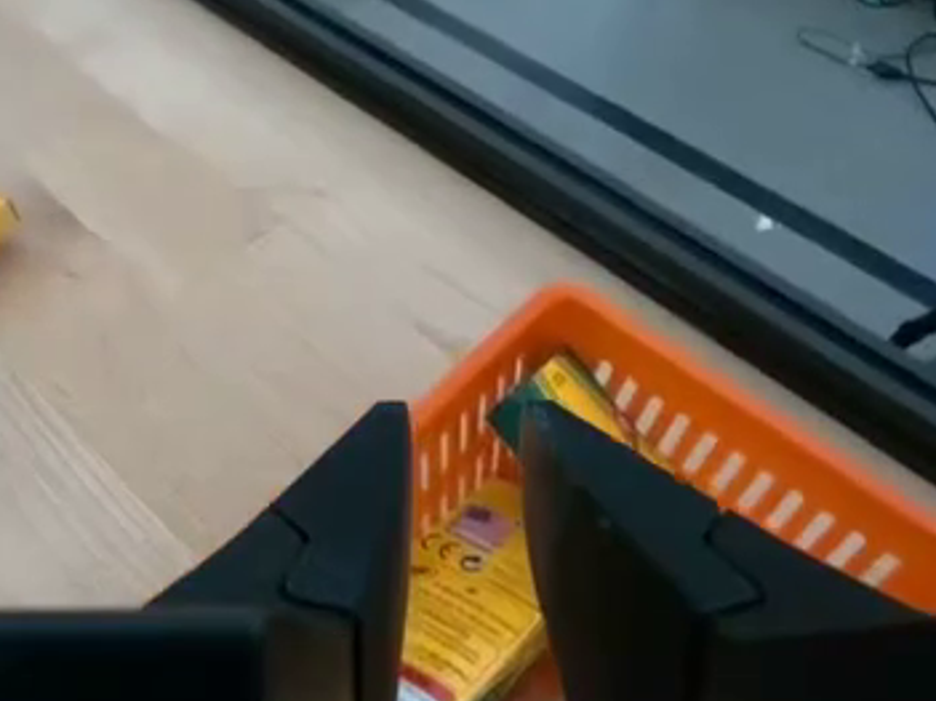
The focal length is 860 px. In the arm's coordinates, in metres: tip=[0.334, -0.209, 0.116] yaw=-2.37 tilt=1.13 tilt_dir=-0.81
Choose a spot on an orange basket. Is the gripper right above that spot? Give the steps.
Orange basket: at (740, 454)
Spot straight below the gripper: (423, 667)
Gap right in the image: about 0.072 m
Gap up in the image: about 0.046 m
Image right, in the arm's axes = (cos(yaw), sin(yaw)) = (cos(-2.37), sin(-2.37)) = (-0.717, -0.697)
Image up, in the arm's axes = (-sin(yaw), cos(yaw)) = (0.697, -0.717)
Move = gap right * image right + gap up * image up = 0.072 * (-0.717, -0.697) + 0.046 * (0.697, -0.717) = (-0.020, -0.083) m
Target = tip + move = (0.334, -0.209) + (-0.020, -0.083) = (0.314, -0.292) m
Distance to move = sqrt((-0.020)^2 + (-0.083)^2) = 0.085 m
Lined up (within 0.02 m)? 0.085 >= 0.02, so no
